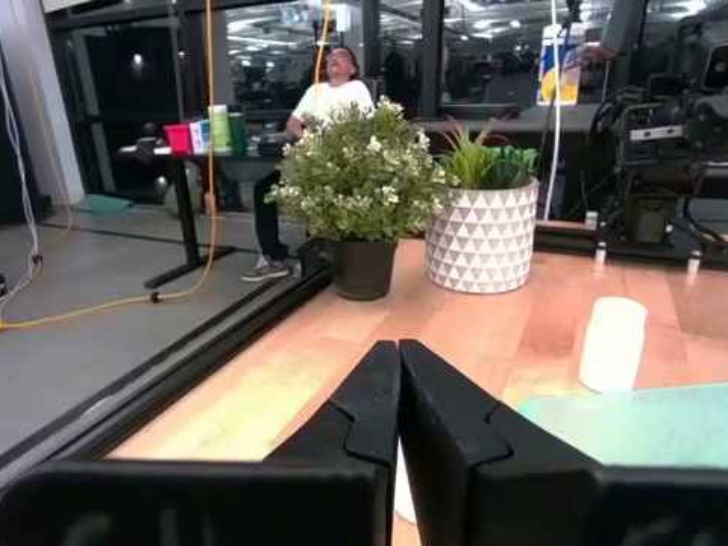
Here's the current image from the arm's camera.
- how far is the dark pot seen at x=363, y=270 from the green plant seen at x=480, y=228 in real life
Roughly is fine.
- About 14 cm apart.
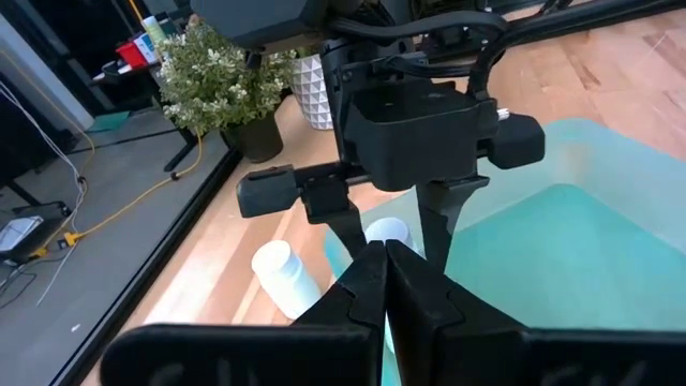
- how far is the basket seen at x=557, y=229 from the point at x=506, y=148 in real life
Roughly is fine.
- About 15 cm apart.
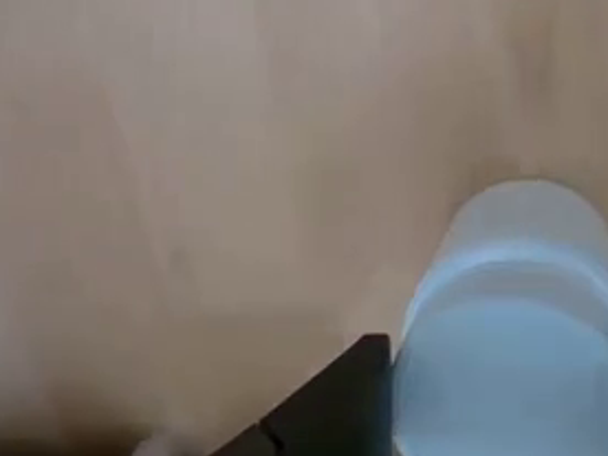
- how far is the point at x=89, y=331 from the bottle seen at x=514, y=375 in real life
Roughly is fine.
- About 14 cm apart.
